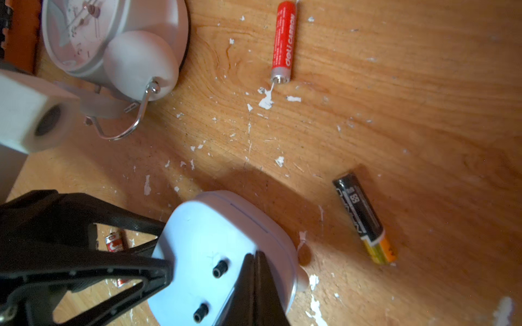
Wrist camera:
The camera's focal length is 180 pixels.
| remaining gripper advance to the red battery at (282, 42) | 8 cm. |
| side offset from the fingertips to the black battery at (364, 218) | Right by 6 cm. |
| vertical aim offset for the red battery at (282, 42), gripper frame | Up by 10 cm. |
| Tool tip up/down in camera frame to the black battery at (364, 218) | Up. |
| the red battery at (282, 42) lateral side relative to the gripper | Right. |
